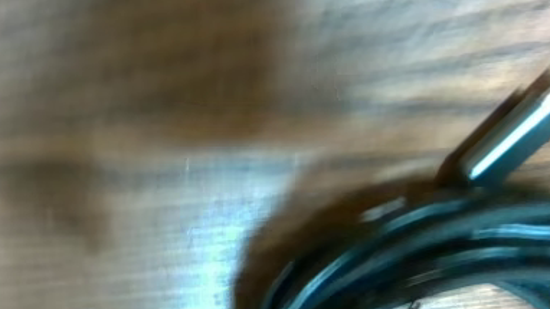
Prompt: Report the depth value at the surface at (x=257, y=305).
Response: Close to 114 mm.

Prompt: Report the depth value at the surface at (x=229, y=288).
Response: Close to 115 mm.

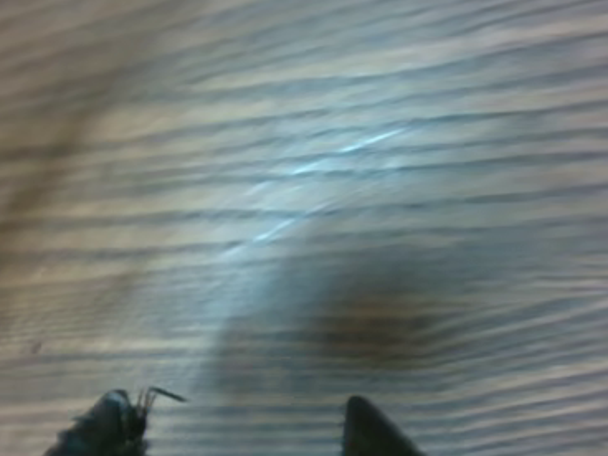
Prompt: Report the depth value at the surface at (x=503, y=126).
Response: Close to 146 mm.

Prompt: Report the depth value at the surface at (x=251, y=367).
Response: Close to 146 mm.

